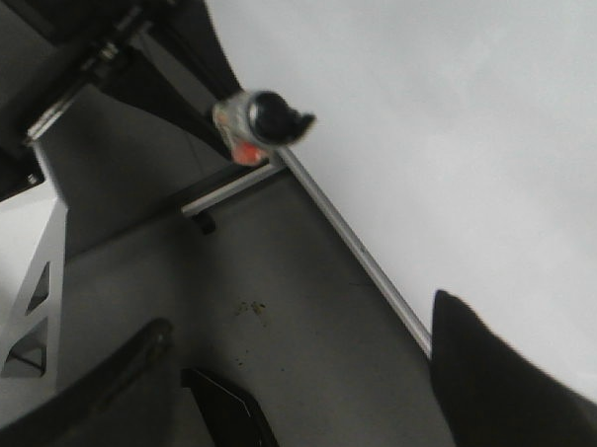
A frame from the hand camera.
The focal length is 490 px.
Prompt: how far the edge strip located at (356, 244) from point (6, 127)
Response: 14.4 inches

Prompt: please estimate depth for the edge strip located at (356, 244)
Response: 20.6 inches

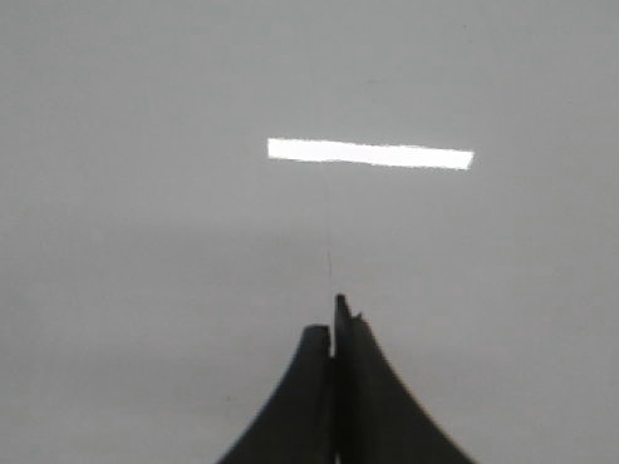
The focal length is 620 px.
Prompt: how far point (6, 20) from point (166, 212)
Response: 5.0 inches

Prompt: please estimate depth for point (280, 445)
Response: 3.0 inches

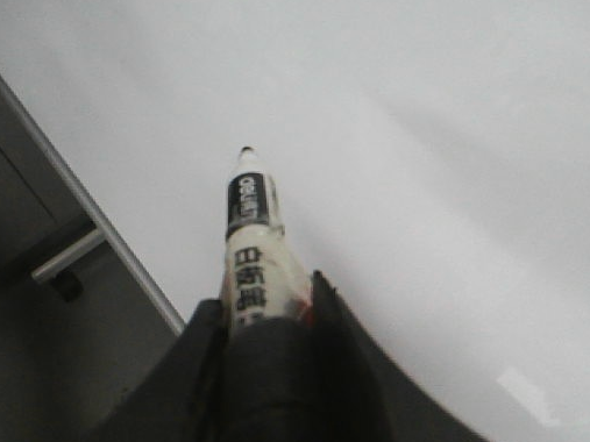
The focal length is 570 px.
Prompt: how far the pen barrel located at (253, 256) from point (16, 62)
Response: 21.6 inches

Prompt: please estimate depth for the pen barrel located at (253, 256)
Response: 5.0 inches

